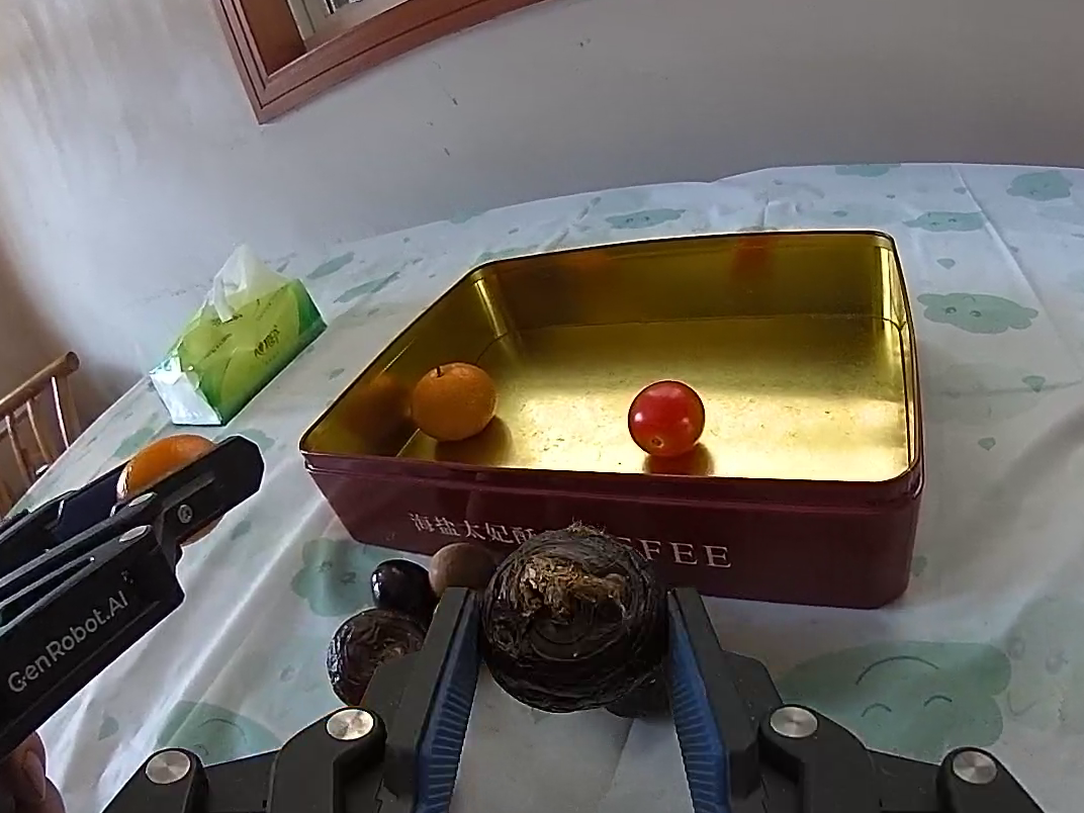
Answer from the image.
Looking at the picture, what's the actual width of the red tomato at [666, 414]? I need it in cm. 3.0 cm
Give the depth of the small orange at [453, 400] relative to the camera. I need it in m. 0.288 m
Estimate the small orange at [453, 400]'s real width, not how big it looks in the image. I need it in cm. 4.1 cm
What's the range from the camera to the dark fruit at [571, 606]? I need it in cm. 10.9 cm
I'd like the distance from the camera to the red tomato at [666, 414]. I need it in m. 0.238 m
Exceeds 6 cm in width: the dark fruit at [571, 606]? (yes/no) no
